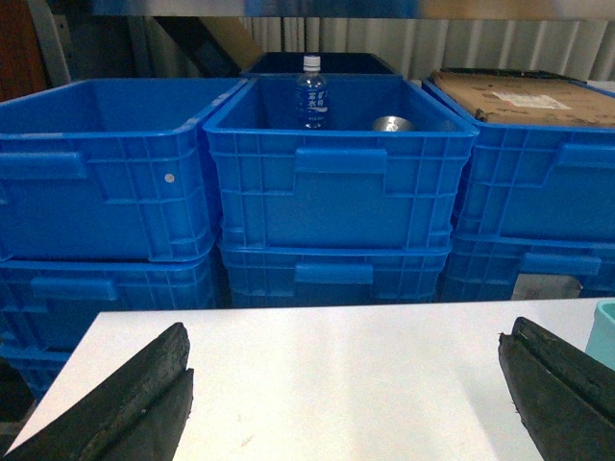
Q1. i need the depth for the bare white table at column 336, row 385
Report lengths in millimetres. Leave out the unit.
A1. 389

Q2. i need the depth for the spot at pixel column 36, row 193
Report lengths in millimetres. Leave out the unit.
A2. 427

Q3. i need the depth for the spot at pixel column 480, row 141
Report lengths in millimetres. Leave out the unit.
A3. 479

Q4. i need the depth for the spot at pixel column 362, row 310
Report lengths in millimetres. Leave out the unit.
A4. 487

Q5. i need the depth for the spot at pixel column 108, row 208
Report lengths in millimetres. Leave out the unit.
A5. 439

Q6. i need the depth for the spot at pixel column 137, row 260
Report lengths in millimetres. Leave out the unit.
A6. 481

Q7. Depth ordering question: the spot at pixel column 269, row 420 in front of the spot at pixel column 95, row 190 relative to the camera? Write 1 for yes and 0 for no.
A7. 1

